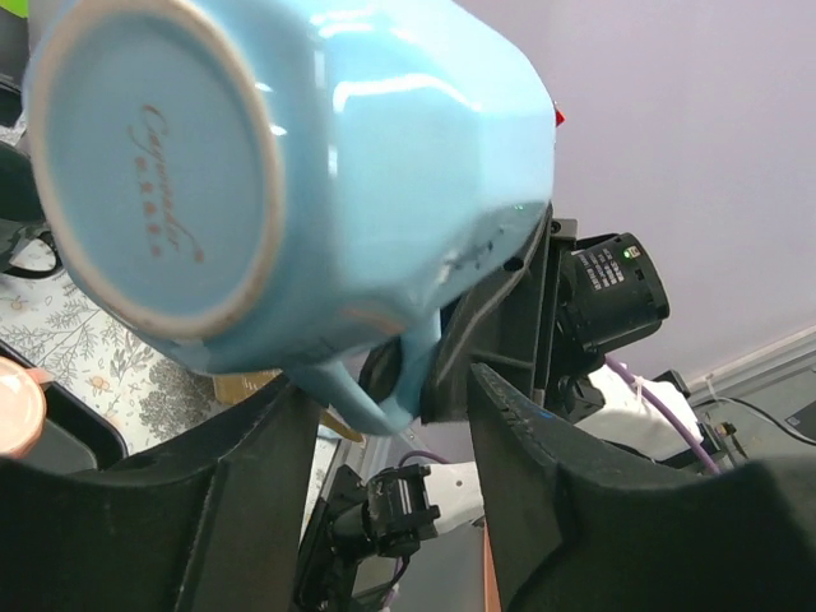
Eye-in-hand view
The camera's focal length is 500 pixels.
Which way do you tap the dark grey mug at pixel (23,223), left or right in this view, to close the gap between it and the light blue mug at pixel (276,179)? Right.
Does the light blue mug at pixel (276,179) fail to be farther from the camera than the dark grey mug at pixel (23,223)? Yes.
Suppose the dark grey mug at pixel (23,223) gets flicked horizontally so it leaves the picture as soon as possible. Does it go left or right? Left.
